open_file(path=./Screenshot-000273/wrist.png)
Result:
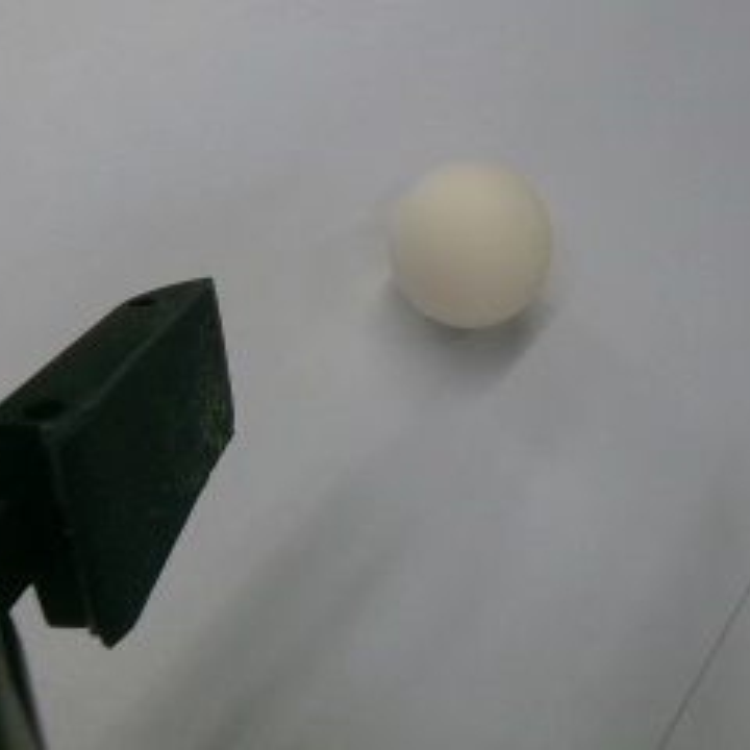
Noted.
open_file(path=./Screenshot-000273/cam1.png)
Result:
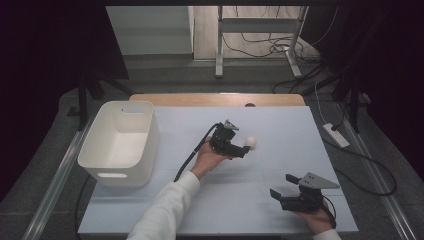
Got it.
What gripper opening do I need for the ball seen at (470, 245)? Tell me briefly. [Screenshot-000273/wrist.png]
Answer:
Measured across, the ball seen at (470, 245) comes to 3.8 centimeters.
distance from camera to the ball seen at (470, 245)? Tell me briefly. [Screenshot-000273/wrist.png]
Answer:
The z-distance from the camera to the ball seen at (470, 245) is 14.9 centimeters.
